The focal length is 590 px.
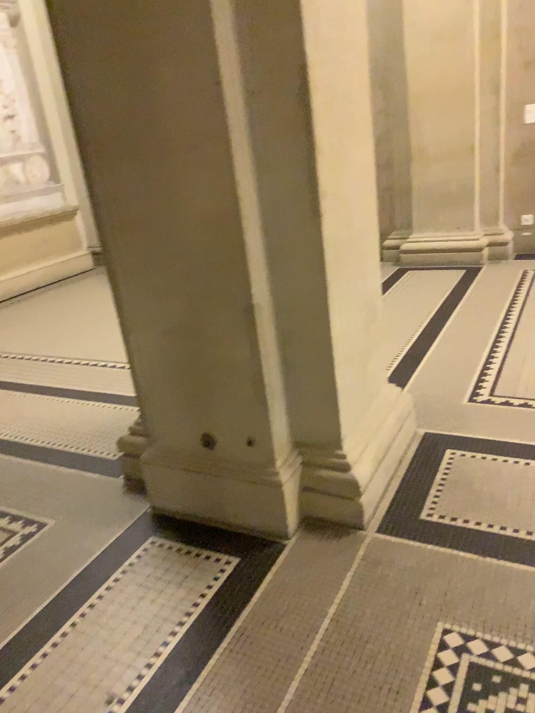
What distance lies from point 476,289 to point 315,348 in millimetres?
2871

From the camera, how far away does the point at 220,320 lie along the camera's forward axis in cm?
188

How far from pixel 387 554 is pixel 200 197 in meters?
1.28

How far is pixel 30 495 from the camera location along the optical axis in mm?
2562

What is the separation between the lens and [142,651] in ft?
5.52

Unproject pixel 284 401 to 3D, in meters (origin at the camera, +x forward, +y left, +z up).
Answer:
(2.06, -0.06, -0.18)

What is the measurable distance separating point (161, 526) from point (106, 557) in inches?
9.0

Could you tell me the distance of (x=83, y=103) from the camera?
1795mm

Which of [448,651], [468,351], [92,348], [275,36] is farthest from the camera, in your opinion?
[92,348]

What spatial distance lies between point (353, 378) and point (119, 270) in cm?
92

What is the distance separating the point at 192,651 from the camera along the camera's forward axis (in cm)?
166

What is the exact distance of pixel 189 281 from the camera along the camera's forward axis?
6.15ft

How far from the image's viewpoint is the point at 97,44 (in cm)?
170

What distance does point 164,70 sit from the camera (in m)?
1.64

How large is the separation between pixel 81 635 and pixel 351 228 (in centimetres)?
159

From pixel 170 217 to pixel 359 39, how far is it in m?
0.95

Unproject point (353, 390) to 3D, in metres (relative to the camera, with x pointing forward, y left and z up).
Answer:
(2.18, -0.32, -0.15)

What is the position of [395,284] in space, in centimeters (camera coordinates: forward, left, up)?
(495, -108, 54)

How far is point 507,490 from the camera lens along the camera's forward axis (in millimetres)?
2143

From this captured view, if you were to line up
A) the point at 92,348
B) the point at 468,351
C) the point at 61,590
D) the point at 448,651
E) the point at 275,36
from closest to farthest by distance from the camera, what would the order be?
the point at 448,651
the point at 275,36
the point at 61,590
the point at 468,351
the point at 92,348

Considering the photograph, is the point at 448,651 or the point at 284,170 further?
the point at 284,170

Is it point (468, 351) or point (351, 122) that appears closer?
point (351, 122)
